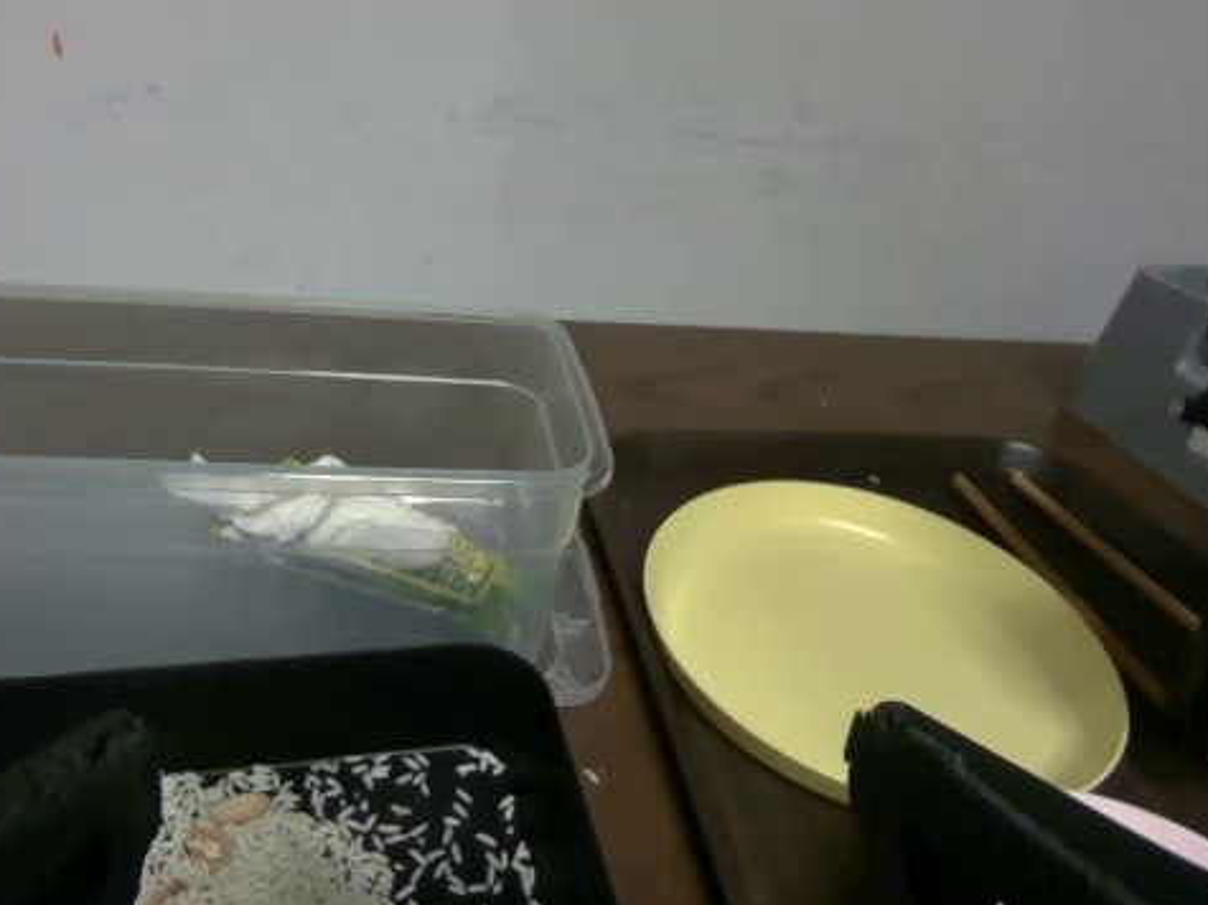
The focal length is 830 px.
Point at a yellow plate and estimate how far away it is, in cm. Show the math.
Pixel: (840, 606)
Endpoints: (665, 646), (1087, 629)
Size in pixels = sqrt((1087 - 665)^2 + (646 - 629)^2) = 422 px
Real size: about 17.4 cm
Depth = focal length * real size / size in pixels = 830 * 17.4 / 422 = 34.2 cm
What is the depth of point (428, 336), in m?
0.356
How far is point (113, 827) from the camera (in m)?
0.089
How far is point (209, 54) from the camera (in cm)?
49.6
